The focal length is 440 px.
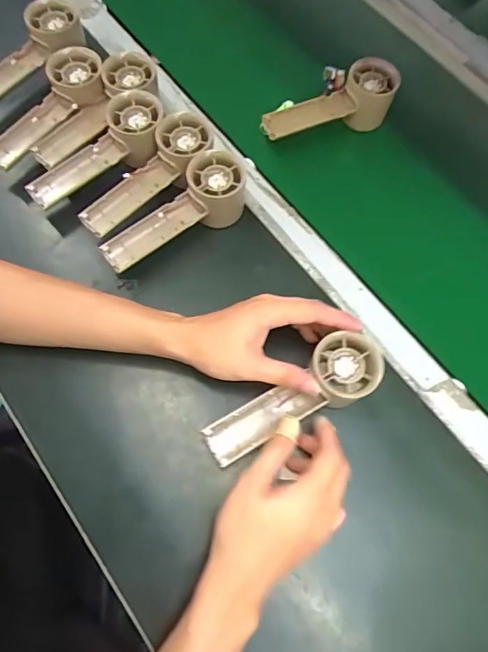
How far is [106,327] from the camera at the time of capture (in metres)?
0.380

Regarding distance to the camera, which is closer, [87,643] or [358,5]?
[87,643]

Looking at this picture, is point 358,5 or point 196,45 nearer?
point 358,5

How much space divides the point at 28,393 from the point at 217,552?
222 millimetres

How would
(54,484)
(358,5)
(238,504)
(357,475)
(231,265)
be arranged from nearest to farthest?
(238,504) < (54,484) < (357,475) < (231,265) < (358,5)

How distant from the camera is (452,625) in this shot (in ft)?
1.187

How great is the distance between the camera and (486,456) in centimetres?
39.8

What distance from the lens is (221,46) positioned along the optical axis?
727 millimetres

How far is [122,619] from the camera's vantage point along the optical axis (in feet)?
1.586

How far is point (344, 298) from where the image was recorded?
45.3 cm

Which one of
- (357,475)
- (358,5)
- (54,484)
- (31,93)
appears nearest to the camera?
(54,484)

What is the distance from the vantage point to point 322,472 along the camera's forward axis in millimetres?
318

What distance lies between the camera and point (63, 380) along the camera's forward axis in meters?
0.401

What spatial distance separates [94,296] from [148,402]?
10.5 cm

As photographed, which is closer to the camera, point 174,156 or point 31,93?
point 174,156

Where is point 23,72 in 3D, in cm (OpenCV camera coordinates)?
(-25.2, -28.9, 50.4)

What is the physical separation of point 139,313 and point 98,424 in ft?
0.340

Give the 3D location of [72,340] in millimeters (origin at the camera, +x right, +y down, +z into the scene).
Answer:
(-151, 13, 389)

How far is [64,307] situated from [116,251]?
7.8 cm

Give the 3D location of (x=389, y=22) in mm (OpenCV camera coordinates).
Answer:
(206, -429, 624)

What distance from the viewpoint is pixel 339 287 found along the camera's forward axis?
45.5 centimetres

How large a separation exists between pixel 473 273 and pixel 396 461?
0.300m

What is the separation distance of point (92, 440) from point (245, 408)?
135 mm
